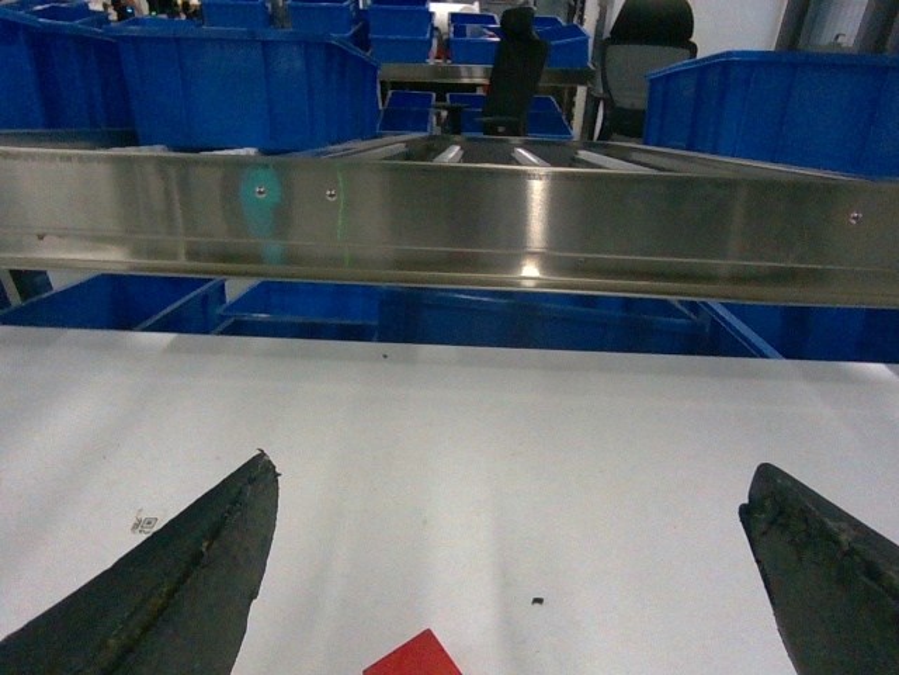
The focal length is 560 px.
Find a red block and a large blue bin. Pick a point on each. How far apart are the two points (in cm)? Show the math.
Red block: at (423, 654), depth ≈ 23.4 cm
Large blue bin: at (291, 69), depth ≈ 87.3 cm
Difference across the image ≈ 62.0 cm
Depth difference = 87.3 - 23.4 = 63.9 cm
Distance = √(difference across the image² + depth difference²) = √(62.0² + 63.9²) = 89.0 cm
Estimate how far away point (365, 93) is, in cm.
113.4
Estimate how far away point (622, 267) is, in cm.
46.2
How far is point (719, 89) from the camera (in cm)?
89.5
